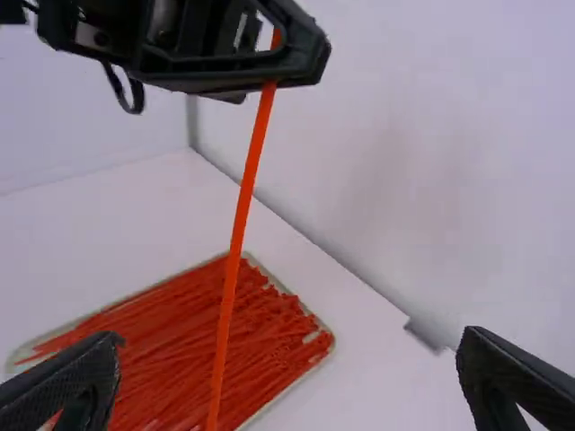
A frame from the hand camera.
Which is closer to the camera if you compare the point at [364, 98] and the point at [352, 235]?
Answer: the point at [364, 98]
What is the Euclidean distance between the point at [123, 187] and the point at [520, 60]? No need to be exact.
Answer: about 74 centimeters
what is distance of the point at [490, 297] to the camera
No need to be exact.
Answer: about 49 centimeters
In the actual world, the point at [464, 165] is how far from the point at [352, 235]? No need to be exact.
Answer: about 24 centimeters
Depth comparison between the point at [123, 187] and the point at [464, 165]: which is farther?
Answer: the point at [123, 187]
